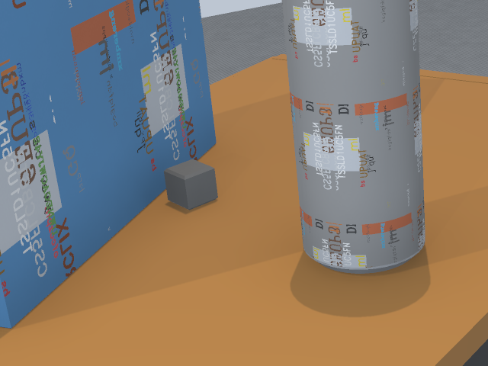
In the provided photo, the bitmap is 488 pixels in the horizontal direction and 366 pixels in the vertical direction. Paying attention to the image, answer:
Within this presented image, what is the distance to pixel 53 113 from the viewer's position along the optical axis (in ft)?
1.366

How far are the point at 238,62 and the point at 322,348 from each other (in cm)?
395.2

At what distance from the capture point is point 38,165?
408mm

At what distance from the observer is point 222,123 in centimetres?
60.4

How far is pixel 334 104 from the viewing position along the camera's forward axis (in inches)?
14.97

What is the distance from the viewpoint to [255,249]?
442 mm

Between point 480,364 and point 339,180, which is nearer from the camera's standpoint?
point 339,180

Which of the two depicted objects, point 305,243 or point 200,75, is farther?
point 200,75

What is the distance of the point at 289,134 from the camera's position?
0.575 meters

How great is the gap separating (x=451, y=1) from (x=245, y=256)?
4659 mm

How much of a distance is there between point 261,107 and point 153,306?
247 millimetres

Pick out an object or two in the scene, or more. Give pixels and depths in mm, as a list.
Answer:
- block [191,184]: 484 mm

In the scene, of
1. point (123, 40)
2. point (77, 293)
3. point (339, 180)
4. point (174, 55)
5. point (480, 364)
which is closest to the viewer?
point (339, 180)

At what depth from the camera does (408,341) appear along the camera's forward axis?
1.182ft

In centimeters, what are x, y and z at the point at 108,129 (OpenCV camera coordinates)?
(-6.3, -2.5, 45.9)

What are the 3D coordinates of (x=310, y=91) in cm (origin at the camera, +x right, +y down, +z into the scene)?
(2.6, -3.6, 38.4)

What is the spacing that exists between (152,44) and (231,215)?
9.5cm

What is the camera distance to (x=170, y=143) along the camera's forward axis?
0.518m
